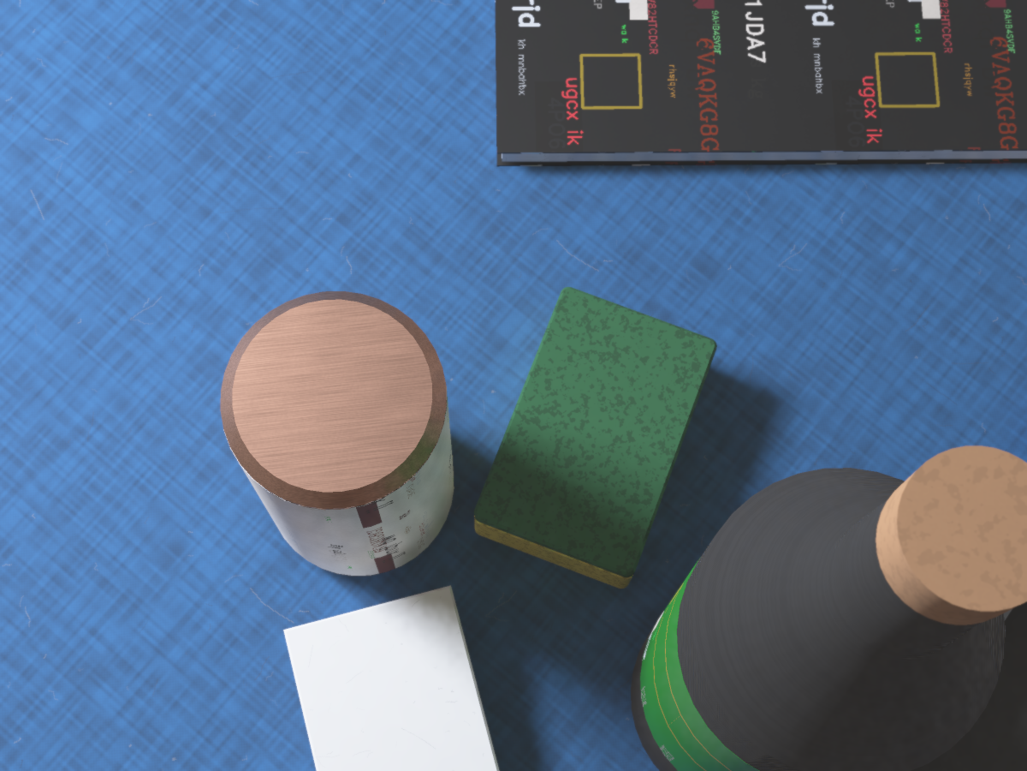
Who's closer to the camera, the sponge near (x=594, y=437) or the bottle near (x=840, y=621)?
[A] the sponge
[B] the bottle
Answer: B
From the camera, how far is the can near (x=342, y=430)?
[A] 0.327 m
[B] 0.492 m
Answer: B
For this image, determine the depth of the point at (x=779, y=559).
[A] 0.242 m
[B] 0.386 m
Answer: B
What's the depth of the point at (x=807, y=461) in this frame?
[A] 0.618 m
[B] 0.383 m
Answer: A
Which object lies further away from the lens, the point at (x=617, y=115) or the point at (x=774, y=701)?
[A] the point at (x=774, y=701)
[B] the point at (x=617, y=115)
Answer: B
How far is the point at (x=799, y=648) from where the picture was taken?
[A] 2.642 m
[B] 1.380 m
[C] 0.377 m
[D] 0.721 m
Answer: C
